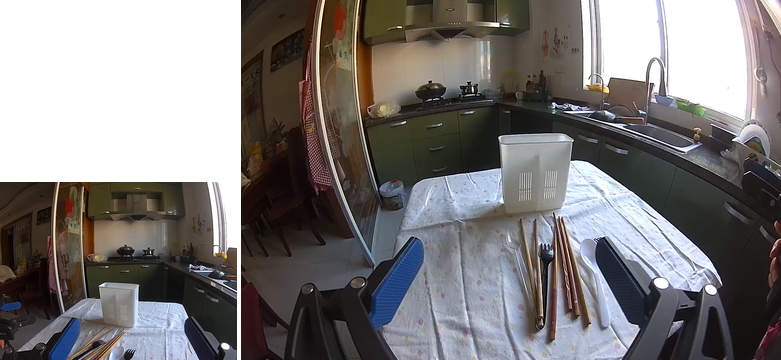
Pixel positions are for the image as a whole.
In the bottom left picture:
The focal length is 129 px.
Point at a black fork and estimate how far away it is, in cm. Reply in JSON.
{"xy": [88, 349], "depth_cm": 34.9}
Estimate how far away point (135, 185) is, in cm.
180.1
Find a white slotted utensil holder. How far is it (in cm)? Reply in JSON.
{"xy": [119, 304], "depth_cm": 45.7}
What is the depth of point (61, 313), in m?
1.28
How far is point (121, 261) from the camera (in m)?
2.05
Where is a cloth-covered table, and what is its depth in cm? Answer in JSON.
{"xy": [162, 344], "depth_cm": 37.1}
